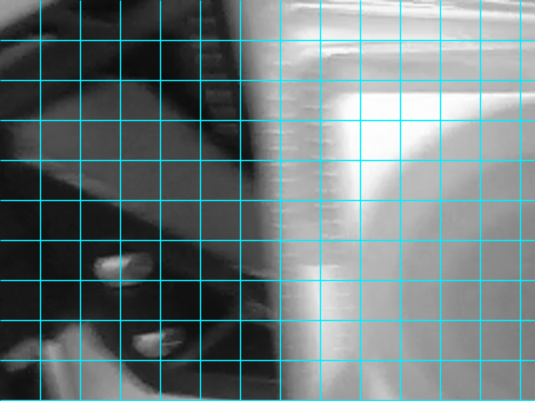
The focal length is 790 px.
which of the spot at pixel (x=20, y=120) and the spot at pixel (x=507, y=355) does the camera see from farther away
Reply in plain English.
In terms of distance to the camera, between the spot at pixel (x=20, y=120) and the spot at pixel (x=507, y=355) the larger belongs to the spot at pixel (x=20, y=120).
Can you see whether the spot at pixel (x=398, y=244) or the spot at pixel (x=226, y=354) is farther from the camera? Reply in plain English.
In this photo, of the spot at pixel (x=398, y=244) and the spot at pixel (x=226, y=354), the more distant one is the spot at pixel (x=226, y=354).
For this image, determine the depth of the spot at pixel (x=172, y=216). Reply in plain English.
The spot at pixel (x=172, y=216) lies at roughly 4.6 inches from the camera.
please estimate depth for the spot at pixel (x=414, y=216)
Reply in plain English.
The camera sees the spot at pixel (x=414, y=216) at a depth of 3.5 inches.
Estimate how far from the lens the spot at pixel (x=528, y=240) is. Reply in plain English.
In camera coordinates, the spot at pixel (x=528, y=240) has a depth of 3.3 inches.
